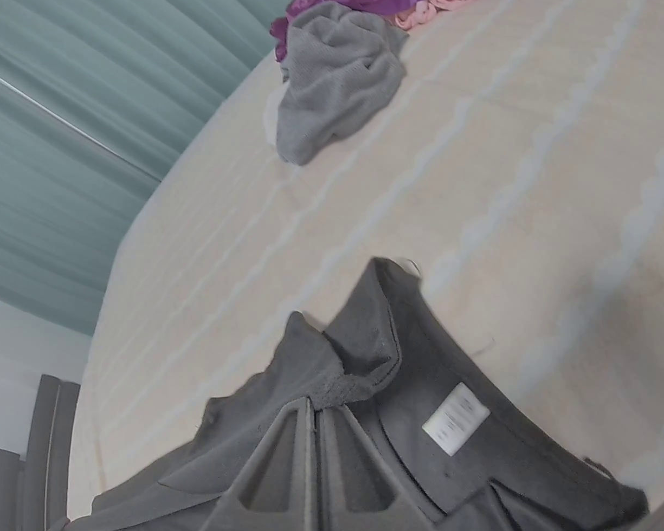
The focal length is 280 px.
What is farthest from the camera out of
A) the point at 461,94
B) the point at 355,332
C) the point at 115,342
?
the point at 115,342

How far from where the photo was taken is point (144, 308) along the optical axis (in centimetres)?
49.2

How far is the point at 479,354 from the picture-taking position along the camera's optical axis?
0.14 meters

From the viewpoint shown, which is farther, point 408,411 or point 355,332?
point 355,332

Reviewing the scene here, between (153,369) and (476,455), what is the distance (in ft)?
1.39

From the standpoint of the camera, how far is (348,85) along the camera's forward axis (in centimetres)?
24.8

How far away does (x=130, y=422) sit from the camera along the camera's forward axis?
1.127ft

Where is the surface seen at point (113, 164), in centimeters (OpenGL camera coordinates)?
(-120.8, 56.1, -123.8)

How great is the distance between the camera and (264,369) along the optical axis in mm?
224

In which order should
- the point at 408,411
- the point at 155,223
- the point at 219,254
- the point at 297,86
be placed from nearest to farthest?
1. the point at 408,411
2. the point at 297,86
3. the point at 219,254
4. the point at 155,223

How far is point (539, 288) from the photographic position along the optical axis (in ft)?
0.43

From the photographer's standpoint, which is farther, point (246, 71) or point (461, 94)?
point (246, 71)

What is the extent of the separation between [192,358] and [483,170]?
0.34 m

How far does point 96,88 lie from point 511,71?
1687mm

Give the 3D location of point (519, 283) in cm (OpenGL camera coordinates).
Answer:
(10.2, -1.0, -13.9)

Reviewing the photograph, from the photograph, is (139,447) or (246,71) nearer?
(139,447)

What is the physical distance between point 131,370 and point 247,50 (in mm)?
1466

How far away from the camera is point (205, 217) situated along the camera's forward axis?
1.532 ft

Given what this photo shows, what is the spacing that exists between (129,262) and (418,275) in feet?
3.21

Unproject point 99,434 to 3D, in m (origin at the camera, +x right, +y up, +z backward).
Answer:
(-0.476, -0.359, -0.416)

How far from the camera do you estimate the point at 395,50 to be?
0.31 metres

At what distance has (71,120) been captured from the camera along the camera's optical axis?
99.0 centimetres

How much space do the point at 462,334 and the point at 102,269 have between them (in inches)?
88.61
